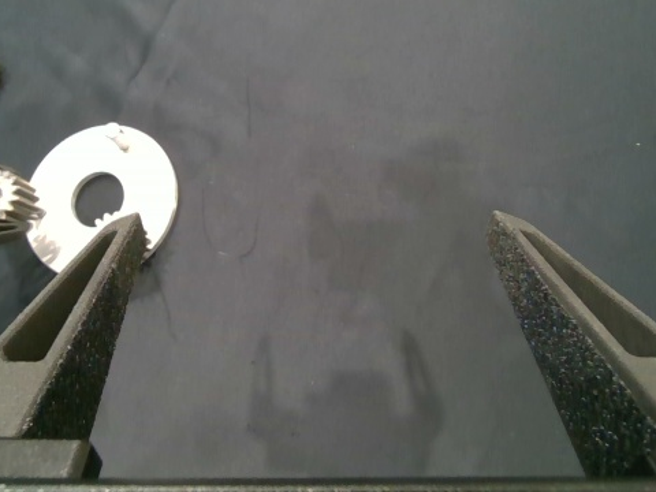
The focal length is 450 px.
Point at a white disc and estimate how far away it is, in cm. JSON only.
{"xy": [90, 156], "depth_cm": 39.1}
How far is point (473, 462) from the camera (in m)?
0.295
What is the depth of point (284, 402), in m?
0.323
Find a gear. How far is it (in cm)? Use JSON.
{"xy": [2, 196], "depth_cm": 33.1}
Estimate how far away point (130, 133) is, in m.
0.391
